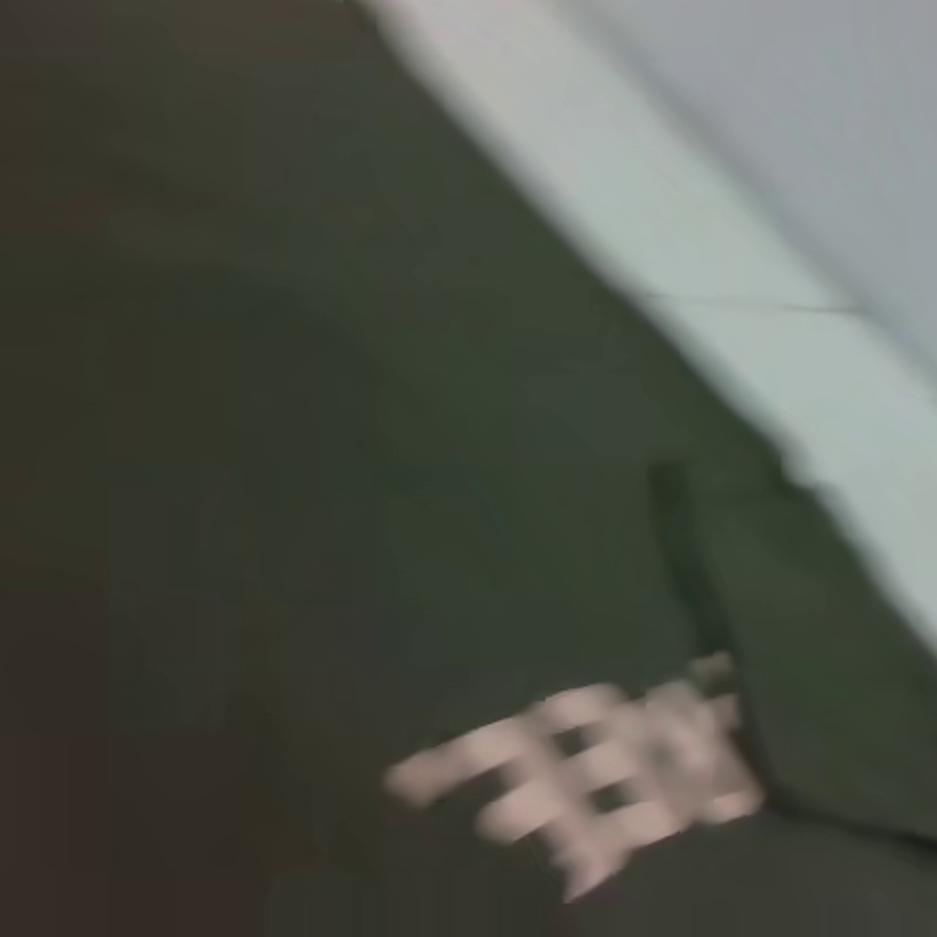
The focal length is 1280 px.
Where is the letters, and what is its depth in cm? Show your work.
Pixel: (586, 769)
Edge pixels: (546, 697), (619, 868)
Size in the image = sqrt((619 - 546)^2 + (868 - 697)^2) = 186 px
Physical size: about 5.8 cm
Distance = focal length * physical size / size in the image = 1280 * 5.8 / 186 = 39.9 cm
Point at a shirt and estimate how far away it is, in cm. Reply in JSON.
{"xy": [289, 455], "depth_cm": 41.6}
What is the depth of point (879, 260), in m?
0.92
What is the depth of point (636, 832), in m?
0.39
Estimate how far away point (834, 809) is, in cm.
46.1
